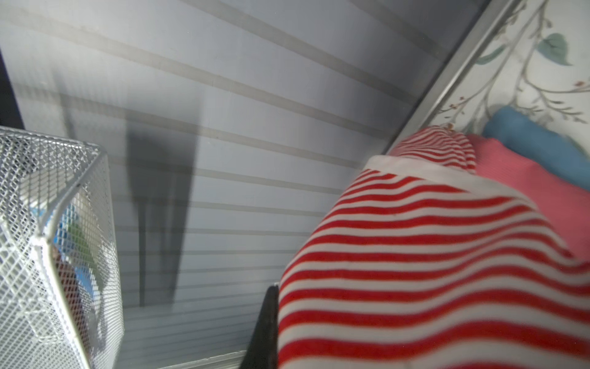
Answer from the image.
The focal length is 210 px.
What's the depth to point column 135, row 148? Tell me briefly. Somewhere near 235 mm.
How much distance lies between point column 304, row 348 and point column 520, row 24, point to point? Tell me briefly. It's about 318 mm.
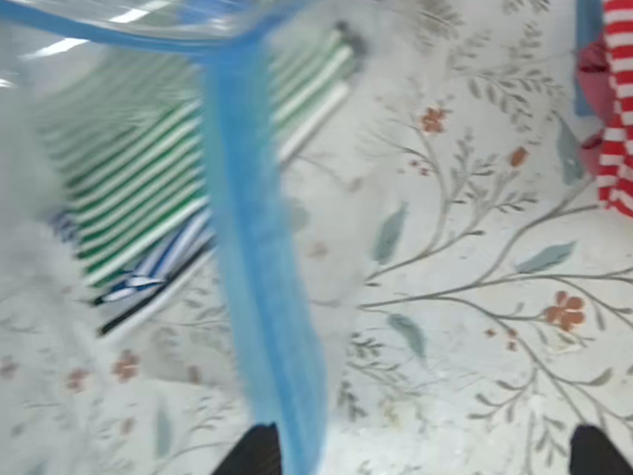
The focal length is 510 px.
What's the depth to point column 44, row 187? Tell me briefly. Somewhere near 375 mm.
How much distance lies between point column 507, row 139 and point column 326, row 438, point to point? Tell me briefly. It's about 160 mm.
